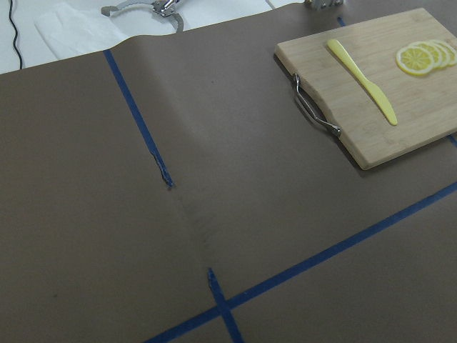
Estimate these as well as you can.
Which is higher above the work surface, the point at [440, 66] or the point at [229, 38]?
The point at [440, 66].

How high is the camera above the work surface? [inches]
14 inches.

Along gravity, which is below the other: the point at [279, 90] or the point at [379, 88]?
The point at [279, 90].

